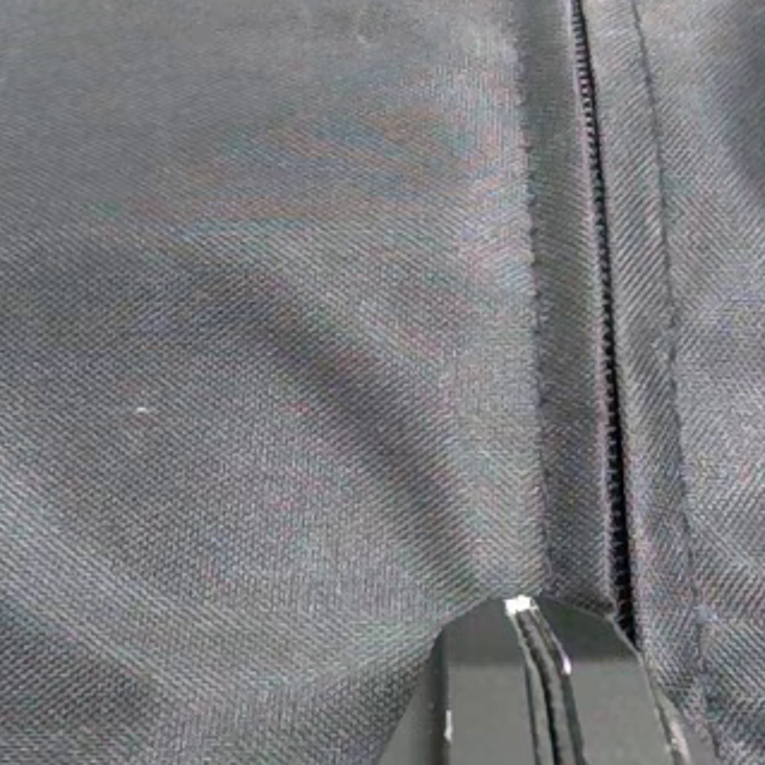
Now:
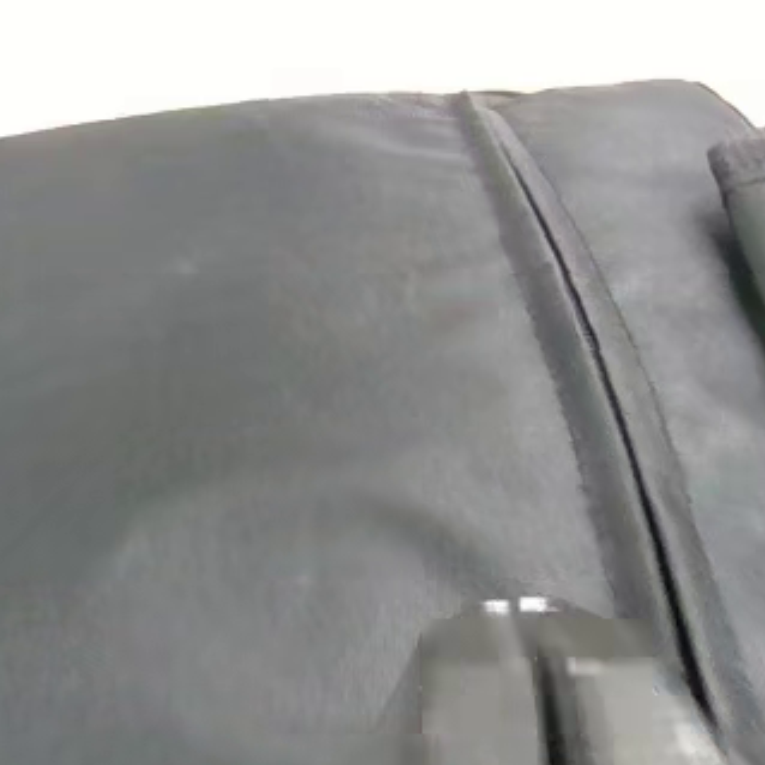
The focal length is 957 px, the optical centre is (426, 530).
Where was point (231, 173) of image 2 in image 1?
out of view
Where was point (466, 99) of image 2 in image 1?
out of view
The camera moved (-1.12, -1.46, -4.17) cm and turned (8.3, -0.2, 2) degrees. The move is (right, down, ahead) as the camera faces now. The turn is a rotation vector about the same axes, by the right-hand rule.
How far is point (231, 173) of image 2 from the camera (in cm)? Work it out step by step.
Match in image 1: out of view, so can't triangulate
Depth by eye ≈ 21.1 cm
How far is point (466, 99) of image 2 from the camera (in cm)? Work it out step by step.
Match in image 1: out of view, so can't triangulate
Depth by eye ≈ 22.7 cm
